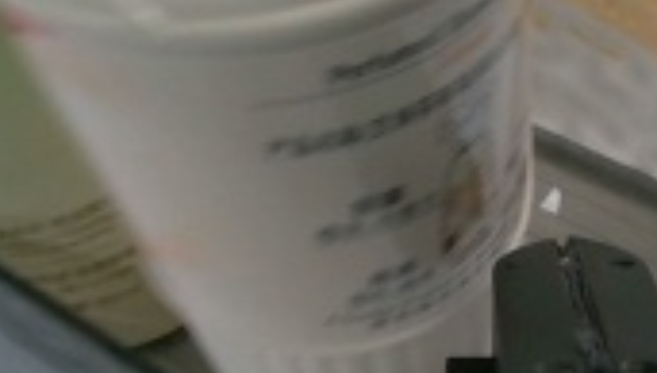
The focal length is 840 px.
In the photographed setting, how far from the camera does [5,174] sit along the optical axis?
0.184 meters

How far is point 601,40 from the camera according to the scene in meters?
0.234

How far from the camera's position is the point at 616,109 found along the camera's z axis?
0.810ft

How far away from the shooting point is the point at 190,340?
243 millimetres

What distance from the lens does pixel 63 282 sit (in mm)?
211

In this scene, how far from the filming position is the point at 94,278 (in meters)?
0.214
